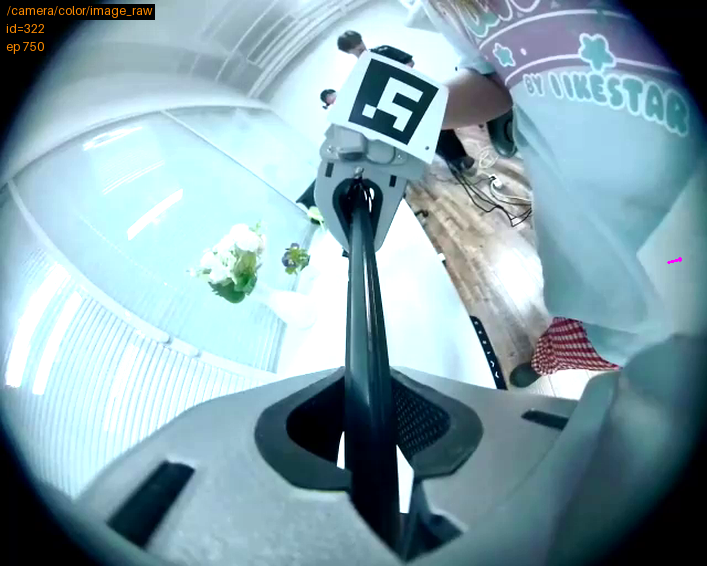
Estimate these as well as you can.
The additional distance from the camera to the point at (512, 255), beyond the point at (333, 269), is 259mm.
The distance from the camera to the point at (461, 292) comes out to 1029mm.
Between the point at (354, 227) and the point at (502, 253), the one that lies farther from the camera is the point at (502, 253).
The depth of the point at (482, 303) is 894mm.
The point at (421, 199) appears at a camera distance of 1843mm.
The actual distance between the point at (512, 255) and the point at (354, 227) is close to 1239mm.
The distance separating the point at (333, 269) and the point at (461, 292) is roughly 911mm.
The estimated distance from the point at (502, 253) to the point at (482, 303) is 383mm.
